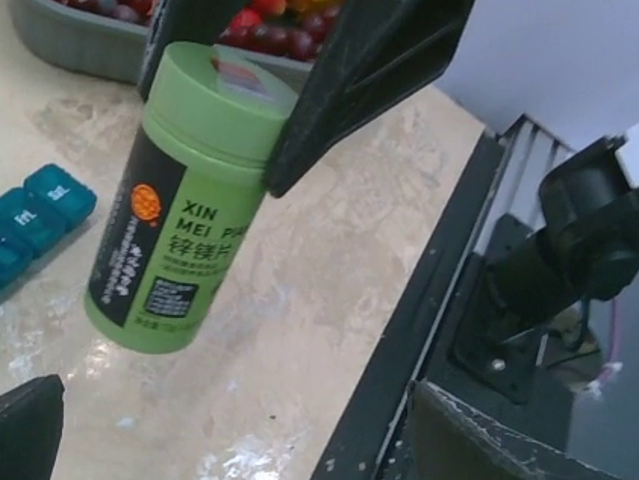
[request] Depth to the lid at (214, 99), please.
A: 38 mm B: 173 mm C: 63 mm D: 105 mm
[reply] B
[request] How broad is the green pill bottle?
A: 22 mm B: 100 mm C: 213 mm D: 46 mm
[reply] D
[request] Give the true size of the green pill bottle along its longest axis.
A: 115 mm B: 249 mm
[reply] A
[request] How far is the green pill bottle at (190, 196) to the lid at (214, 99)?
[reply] 32 mm.
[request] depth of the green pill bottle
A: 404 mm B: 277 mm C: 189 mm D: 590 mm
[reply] C
